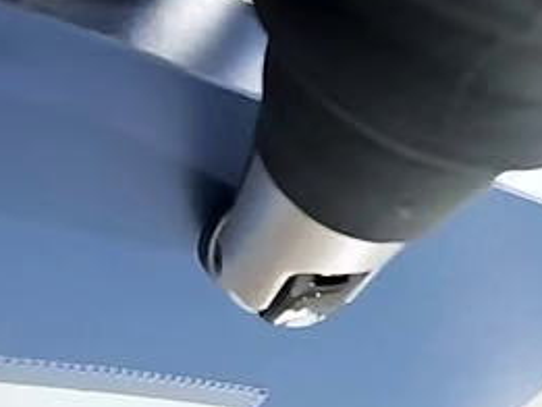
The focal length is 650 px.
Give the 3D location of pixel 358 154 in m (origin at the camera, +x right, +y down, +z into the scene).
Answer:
(0.010, -0.006, 0.079)

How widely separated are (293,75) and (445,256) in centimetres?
8.5

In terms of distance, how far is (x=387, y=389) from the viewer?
0.176m

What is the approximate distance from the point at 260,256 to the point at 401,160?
2.9 cm

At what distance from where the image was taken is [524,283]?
161mm

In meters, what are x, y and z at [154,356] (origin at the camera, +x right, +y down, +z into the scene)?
(-0.026, 0.033, 0.142)

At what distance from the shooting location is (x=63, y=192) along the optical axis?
0.361 ft

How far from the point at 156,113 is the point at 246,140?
0.016 metres

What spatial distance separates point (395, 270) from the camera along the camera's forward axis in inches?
5.70

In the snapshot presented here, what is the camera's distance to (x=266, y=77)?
8.3 centimetres

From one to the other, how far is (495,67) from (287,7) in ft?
0.072

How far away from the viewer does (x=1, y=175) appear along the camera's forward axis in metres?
0.105

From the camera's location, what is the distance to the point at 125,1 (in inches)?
4.16

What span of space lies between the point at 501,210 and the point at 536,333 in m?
0.048

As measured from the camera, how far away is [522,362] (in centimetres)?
17.9

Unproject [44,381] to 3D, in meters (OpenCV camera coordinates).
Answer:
(-0.049, 0.038, 0.138)

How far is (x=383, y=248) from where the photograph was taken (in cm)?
9.1

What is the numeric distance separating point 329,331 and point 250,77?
70 millimetres
